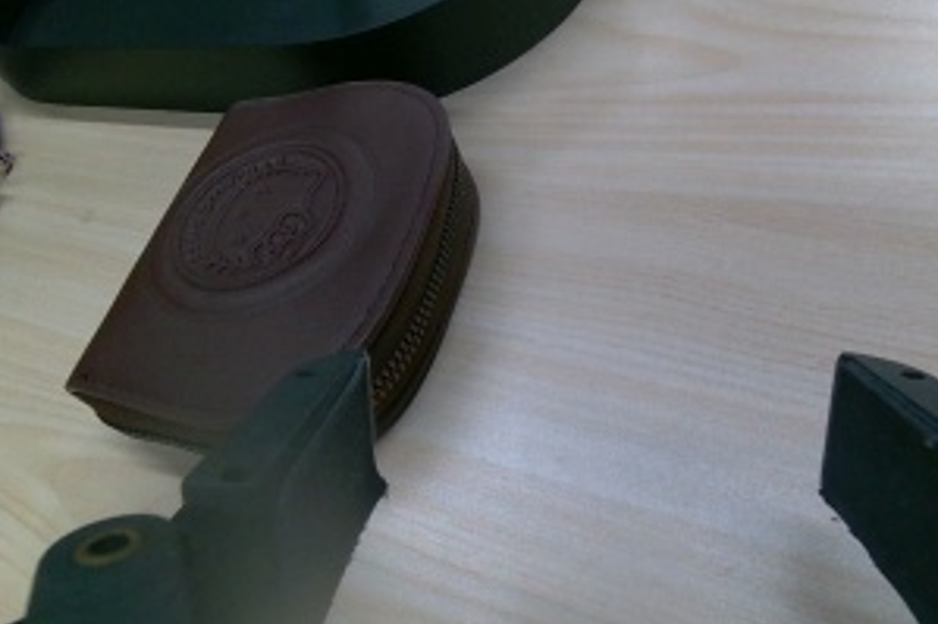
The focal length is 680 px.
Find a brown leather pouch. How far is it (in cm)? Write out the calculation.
Pixel: (305, 258)
Endpoints: (206, 447), (414, 89)
Size in the image = sqrt((414 - 206)^2 + (447 - 89)^2) = 414 px
Real size: about 10.6 cm
Depth = focal length * real size / size in the image = 680 * 10.6 / 414 = 17.4 cm
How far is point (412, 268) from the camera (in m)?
0.154
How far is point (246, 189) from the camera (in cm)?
18.0
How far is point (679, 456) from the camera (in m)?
0.144
